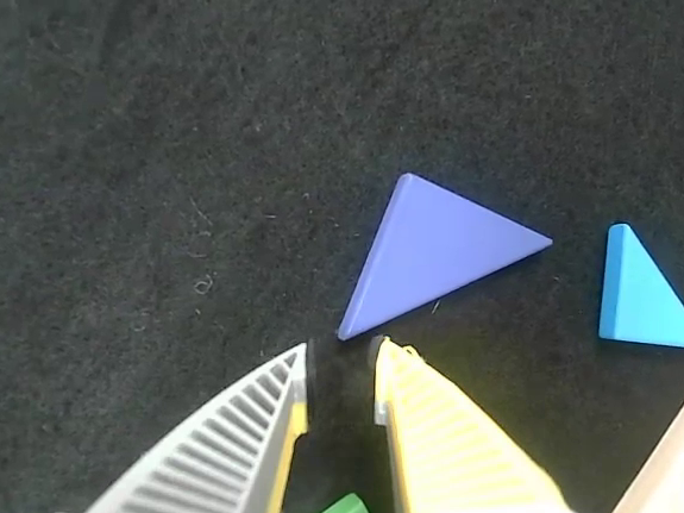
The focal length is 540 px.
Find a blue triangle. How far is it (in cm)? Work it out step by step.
Location: (438, 243)
Endpoints: (396, 185), (447, 293)
Span in pixels = √((447 − 396)² + (293 − 185)²) = 119 px
Physical span ≈ 3.3 cm
Depth = focal length × physical span ÷ span in pixels = 540 × 3.3 ÷ 119 = 15.0 cm
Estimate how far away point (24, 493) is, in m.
0.14
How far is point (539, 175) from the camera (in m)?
0.16
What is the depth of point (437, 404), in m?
0.11
